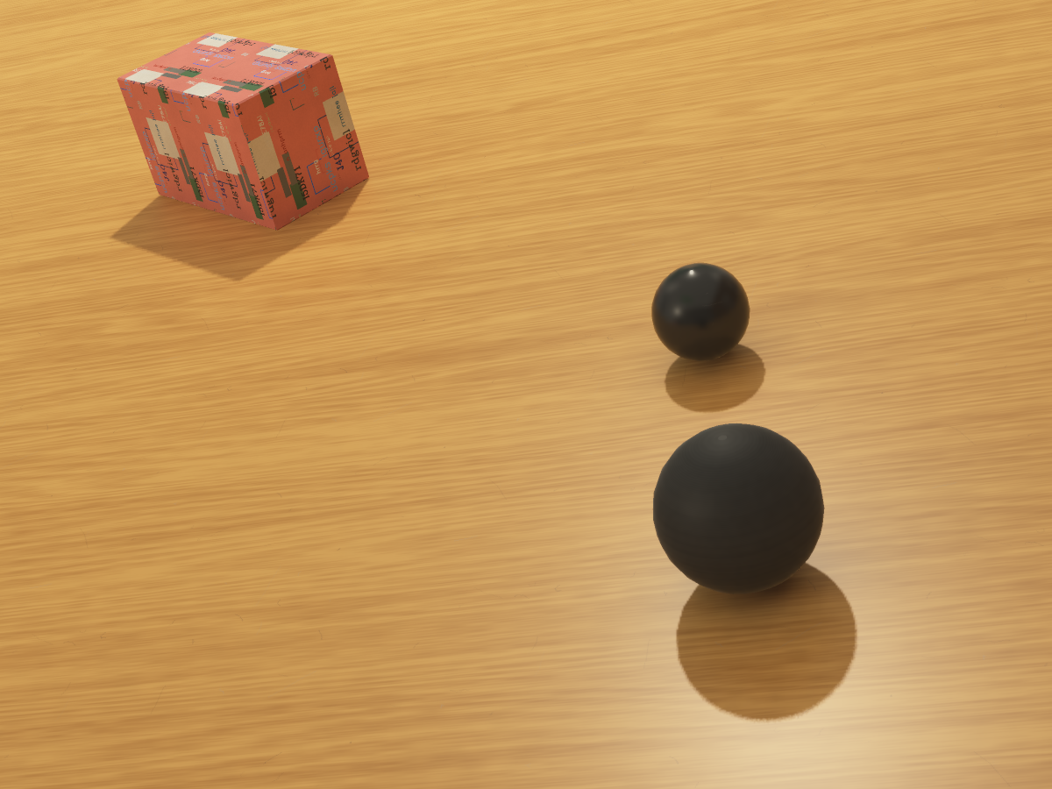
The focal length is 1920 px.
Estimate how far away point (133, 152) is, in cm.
115.6
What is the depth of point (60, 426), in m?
0.87
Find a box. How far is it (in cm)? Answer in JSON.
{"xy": [245, 128], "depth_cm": 97.6}
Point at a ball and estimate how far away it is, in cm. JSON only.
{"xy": [738, 508], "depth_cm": 61.3}
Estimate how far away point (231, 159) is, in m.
1.00
